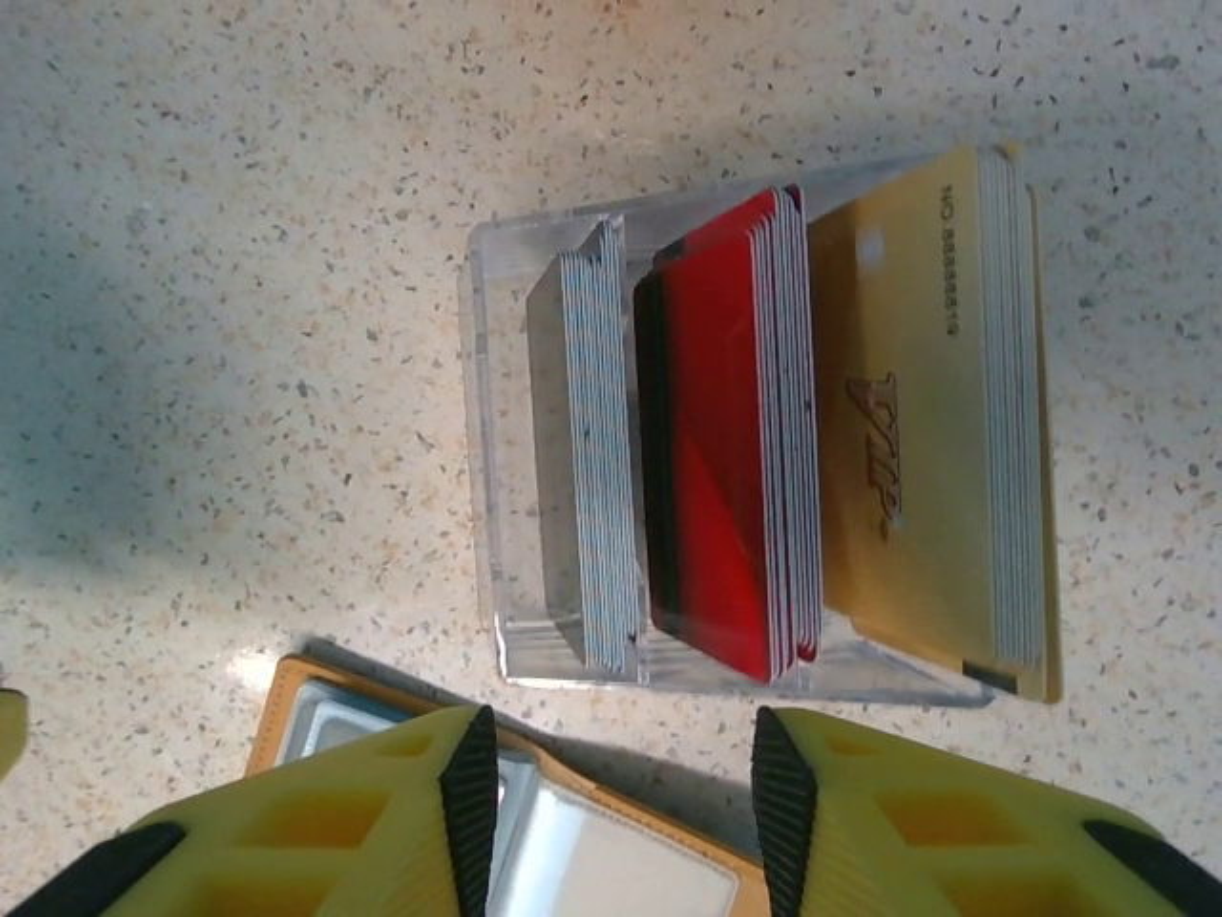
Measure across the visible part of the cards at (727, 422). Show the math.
Real span ≈ 9.1 cm
Edges: (717, 218), (740, 672)
Span in pixels = √((740 − 717)² + (672 − 218)²) = 455 px
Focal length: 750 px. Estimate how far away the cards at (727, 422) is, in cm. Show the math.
Distance from the camera = focal length × real span / span in pixels = 750 × 9.1 / 455 = 15.0 cm
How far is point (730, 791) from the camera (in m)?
0.209
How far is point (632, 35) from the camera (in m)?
0.201
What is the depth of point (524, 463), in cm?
21.1
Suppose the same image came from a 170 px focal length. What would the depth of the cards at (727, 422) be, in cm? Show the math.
Distance from the camera = focal length × real span / span in pixels = 170 × 9.1 / 455 = 3.4 cm
